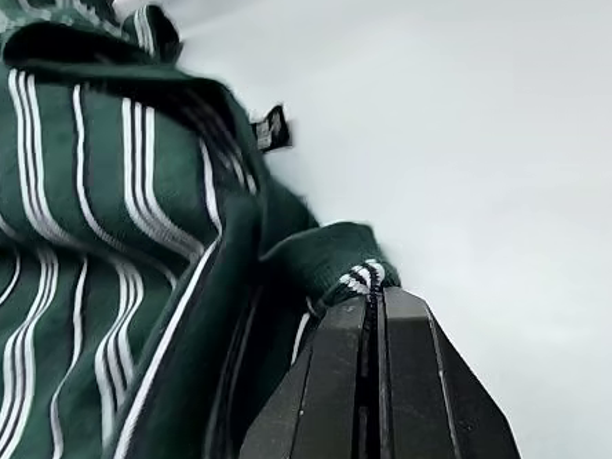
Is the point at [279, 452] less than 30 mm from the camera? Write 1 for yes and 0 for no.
0
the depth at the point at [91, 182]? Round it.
15 cm or so.
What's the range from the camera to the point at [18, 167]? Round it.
The point at [18, 167] sits about 16 cm away.
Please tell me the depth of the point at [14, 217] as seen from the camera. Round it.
Close to 16 cm.
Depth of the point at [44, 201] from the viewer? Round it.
Approximately 15 cm.
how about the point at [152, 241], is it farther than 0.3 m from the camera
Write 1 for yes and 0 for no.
0
